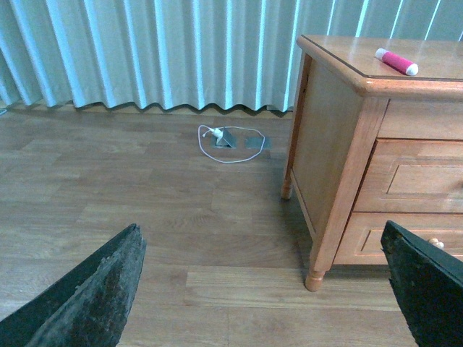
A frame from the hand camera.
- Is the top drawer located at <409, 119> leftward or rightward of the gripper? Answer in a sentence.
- To grasp the top drawer located at <409, 119>, the jaws have to slide right.
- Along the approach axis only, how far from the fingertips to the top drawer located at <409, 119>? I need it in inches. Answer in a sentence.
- Measured along the approach axis, the fingertips are short of the top drawer located at <409, 119> by 13.2 inches.
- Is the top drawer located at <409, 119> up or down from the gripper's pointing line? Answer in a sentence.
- In the gripper frame, pointing straight at the top drawer located at <409, 119> requires the gripper to move down.
